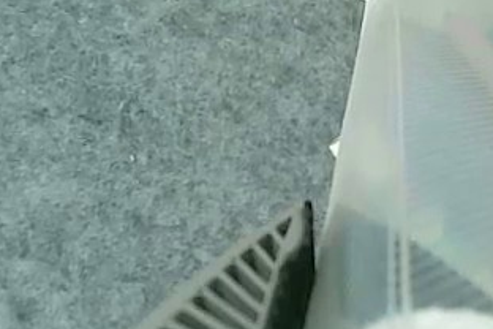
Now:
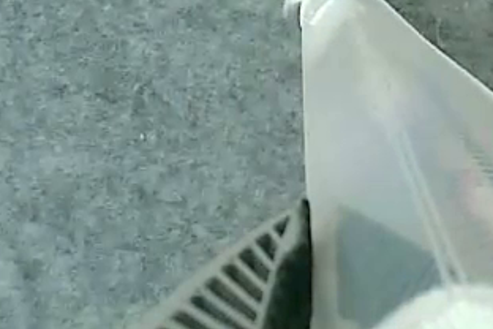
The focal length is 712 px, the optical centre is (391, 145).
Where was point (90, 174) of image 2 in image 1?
[80, 203]
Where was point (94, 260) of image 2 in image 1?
[91, 294]
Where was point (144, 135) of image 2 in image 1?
[134, 156]
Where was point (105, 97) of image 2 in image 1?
[88, 118]
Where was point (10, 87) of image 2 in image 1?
out of view
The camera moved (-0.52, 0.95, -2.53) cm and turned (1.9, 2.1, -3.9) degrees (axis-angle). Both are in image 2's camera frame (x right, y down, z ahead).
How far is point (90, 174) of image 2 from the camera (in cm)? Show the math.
Same point in image 1: (80, 203)
Lens distortion: small
With the camera's turn undone = (80, 203) rotated by (-1.9, -2.1, 3.9) degrees = (43, 205)
Disparity in x = 43 - 90 = -47 px
Pixels from centre = 43 - 391 = -348 px
Depth = (focal length * move right - pixels from centre * move ahead) / disparity = (712 * (-0.52) - (-348) * (-2.53)) / (-47) = (-370.24 - 880.44) / (-47) = -1250.68 / (-47) = 26.6 cm
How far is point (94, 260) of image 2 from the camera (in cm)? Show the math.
Same point in image 1: (91, 294)
Lens distortion: small
With the camera's turn undone = (91, 294) rotated by (-1.9, -2.1, 3.9) degrees = (47, 299)
Disparity in x = 47 - 94 = -47 px
Pixels from centre = 47 - 391 = -344 px
Depth = (focal length * move right - pixels from centre * move ahead) / disparity = (712 * (-0.52) - (-344) * (-2.53)) / (-47) = (-370.24 - 870.32) / (-47) = -1240.56 / (-47) = 26.4 cm
